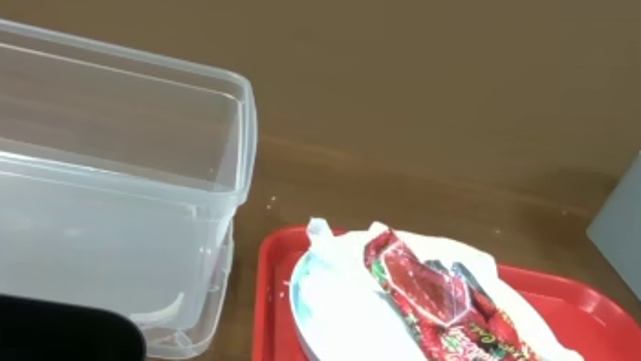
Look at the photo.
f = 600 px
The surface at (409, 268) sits 0.362 metres from the camera.
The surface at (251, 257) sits 0.427 metres from the camera.
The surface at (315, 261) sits 0.386 metres from the camera.
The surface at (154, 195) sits 0.277 metres from the camera.
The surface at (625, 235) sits 0.561 metres from the camera.
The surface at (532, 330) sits 0.380 metres from the camera.
